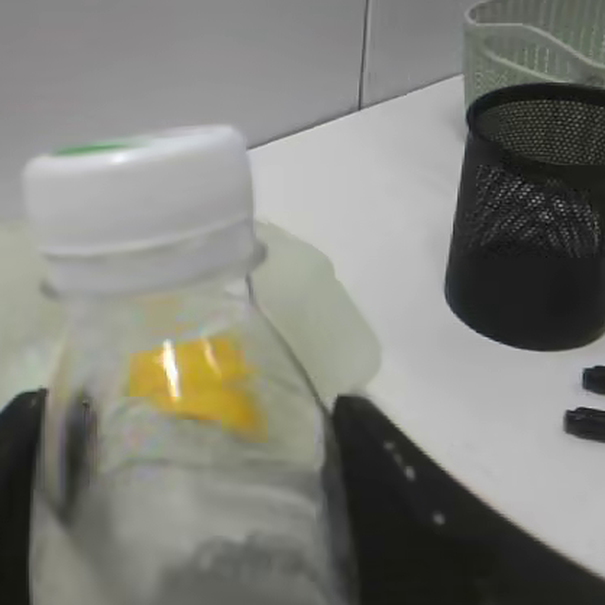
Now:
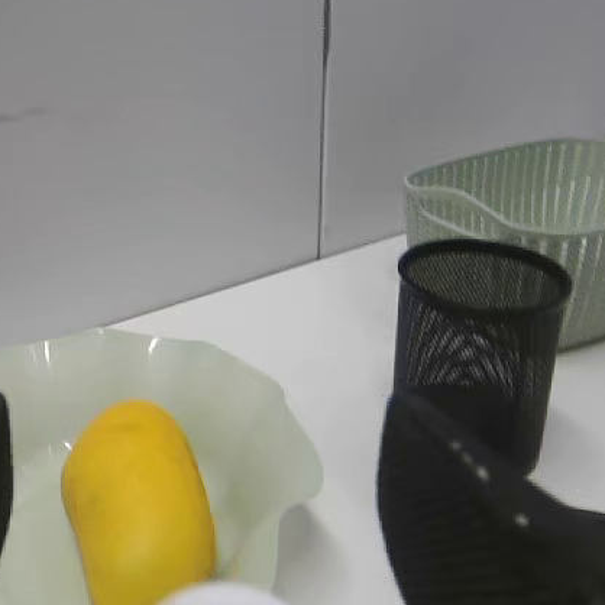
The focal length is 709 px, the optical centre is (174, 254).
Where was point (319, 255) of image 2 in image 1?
[360, 104]
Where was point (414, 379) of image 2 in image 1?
[479, 242]
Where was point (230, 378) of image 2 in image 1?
[271, 250]
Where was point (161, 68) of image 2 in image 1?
out of view
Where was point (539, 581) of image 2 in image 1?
on the gripper
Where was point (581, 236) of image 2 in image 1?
out of view
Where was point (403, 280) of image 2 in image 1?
[471, 133]
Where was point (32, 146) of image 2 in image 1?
out of view
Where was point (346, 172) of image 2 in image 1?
[395, 9]
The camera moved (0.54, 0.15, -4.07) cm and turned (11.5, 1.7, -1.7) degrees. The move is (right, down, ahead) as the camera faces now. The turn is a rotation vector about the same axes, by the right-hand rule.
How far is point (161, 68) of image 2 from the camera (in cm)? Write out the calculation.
Match in image 1: out of view, so can't triangulate
Depth ≈ 48.8 cm
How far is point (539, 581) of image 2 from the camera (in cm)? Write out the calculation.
Match in image 1: it moves with the camera, so can't triangulate
Depth ≈ 7.0 cm
